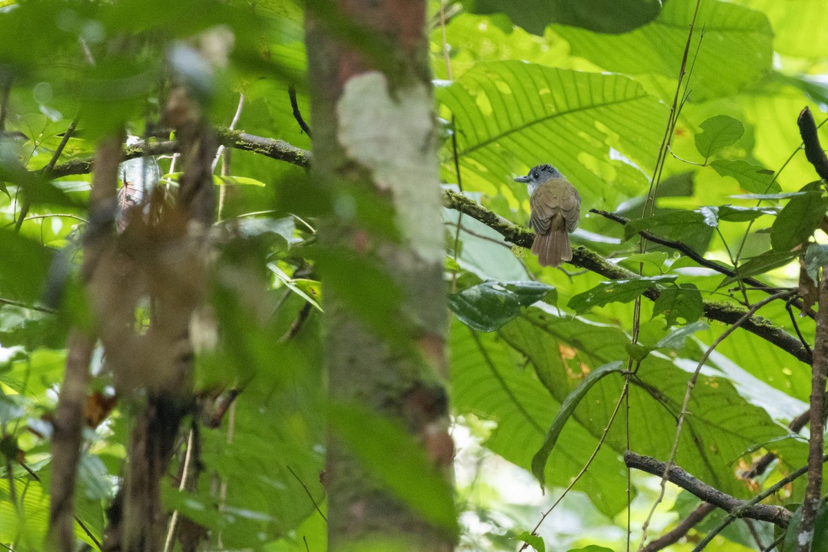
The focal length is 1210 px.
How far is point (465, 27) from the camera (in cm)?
249.4
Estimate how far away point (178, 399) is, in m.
0.930
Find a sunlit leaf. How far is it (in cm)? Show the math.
Position in the image: (566, 415)
Edge pixels: (531, 472), (617, 361)
Apparent size = √((617 − 531)² + (472 − 361)²) = 140 px
True size ≈ 17.4 cm
Distance = focal length × true size / apparent size = 1210 × 17.4 / 140 = 150.4 cm
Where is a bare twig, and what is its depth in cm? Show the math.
Position in the image: (622, 272)
Edge pixels: (443, 198), (811, 354)
Apparent size = √((811 − 443)² + (354 − 198)²) = 400 px
True size ≈ 53.7 cm
Distance = focal length × true size / apparent size = 1210 × 53.7 / 400 = 162.4 cm
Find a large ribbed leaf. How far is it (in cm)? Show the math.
Position in the image: (648, 411)
Edge pixels: (452, 361), (800, 444)
Apparent size = √((800 − 452)² + (444 − 361)²) = 358 px
True size ≈ 53.6 cm
Distance = focal length × true size / apparent size = 1210 × 53.6 / 358 = 181.2 cm
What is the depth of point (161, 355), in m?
0.923
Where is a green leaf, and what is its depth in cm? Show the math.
Position in the image: (543, 114)
Edge pixels: (439, 99), (661, 137)
Apparent size = √((661 − 439)² + (137 − 99)²) = 225 px
True size ≈ 38.0 cm
Distance = focal length × true size / apparent size = 1210 × 38.0 / 225 = 204.4 cm
